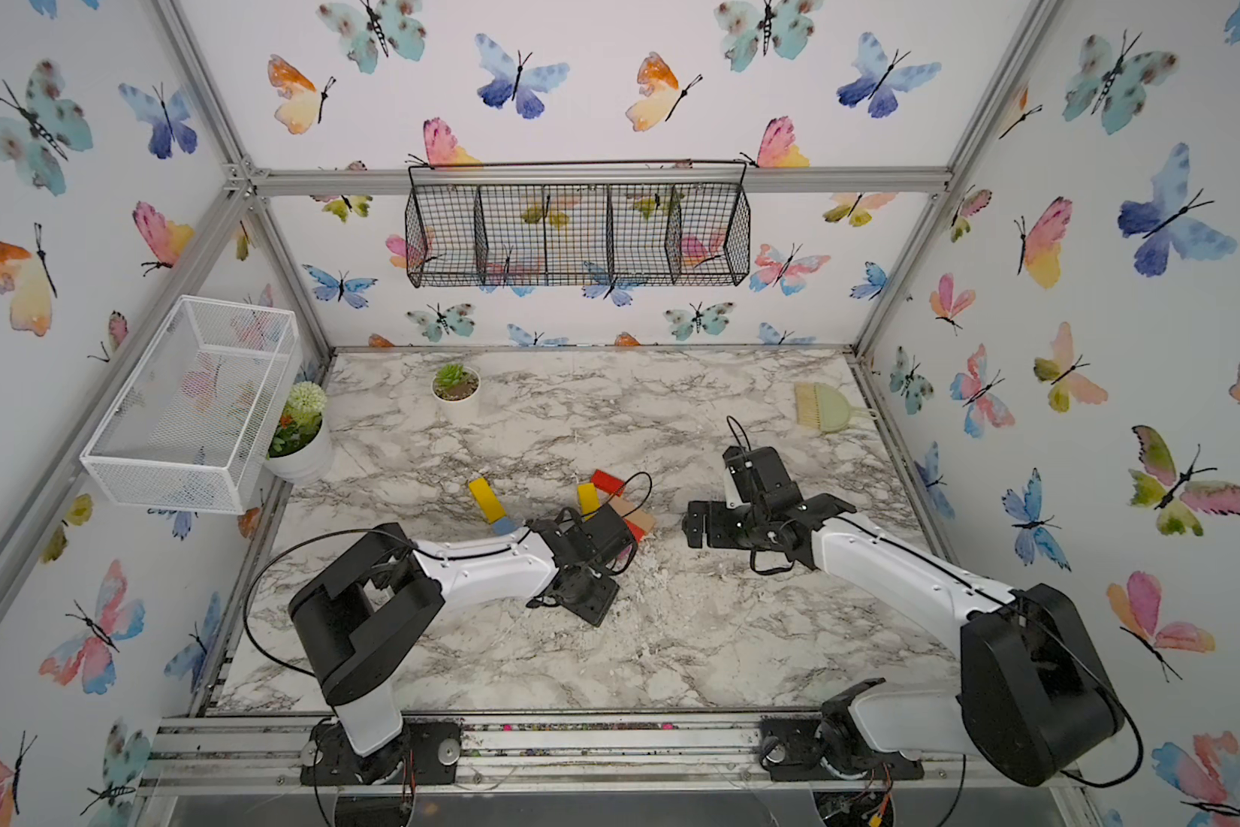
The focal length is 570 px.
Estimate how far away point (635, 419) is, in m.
1.12
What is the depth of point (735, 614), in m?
0.88
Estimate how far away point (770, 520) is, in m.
0.68
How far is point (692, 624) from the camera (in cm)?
86.6
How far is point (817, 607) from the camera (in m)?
0.88
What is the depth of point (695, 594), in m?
0.90
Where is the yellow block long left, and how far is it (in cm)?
(494, 511), 98.3 cm
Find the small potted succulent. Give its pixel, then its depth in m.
(456, 386), 1.058 m
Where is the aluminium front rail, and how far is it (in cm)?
(715, 747), 76.3 cm
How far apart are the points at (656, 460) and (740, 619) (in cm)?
31.0
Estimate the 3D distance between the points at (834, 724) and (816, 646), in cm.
19.2
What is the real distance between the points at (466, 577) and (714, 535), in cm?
41.3
